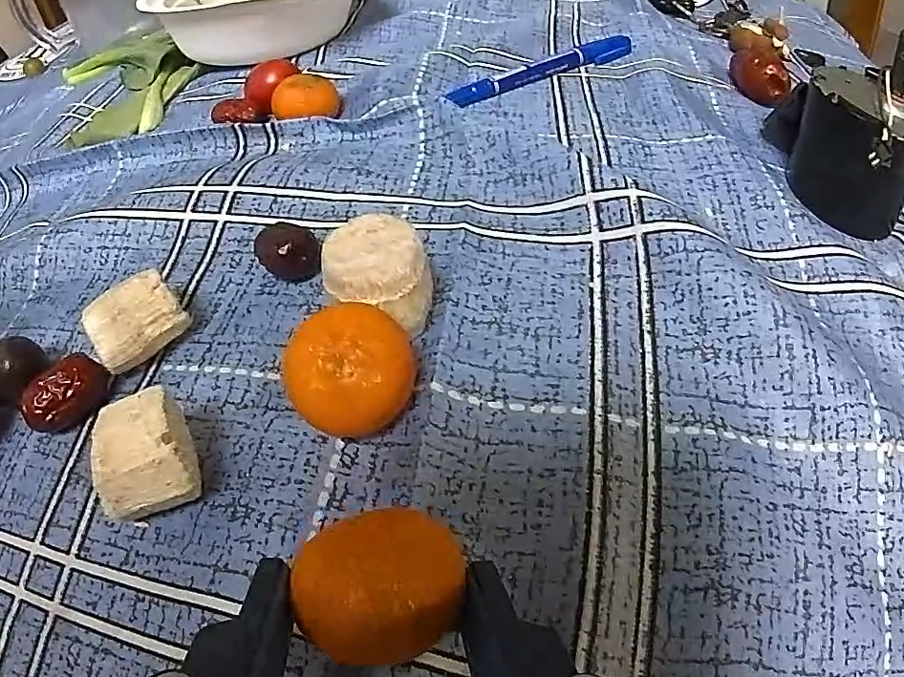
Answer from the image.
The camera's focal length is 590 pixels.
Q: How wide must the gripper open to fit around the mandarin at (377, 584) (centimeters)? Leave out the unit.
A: 3.3
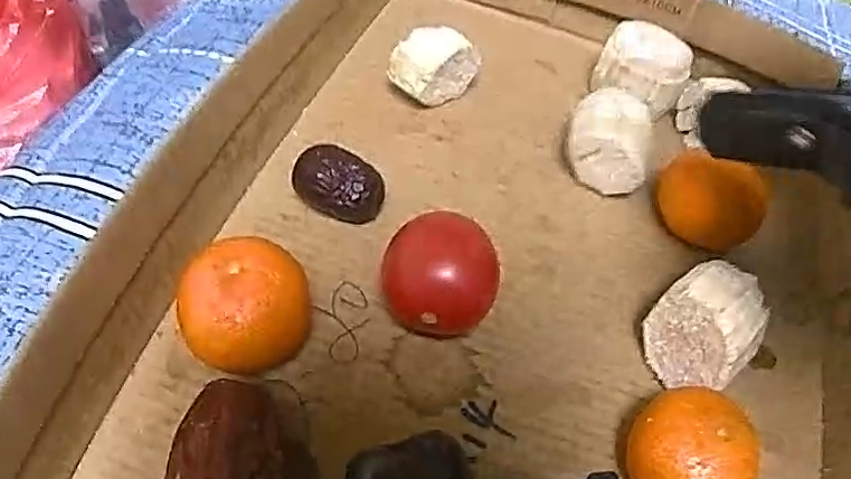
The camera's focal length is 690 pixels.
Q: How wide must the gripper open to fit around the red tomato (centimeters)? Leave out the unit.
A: 2.9
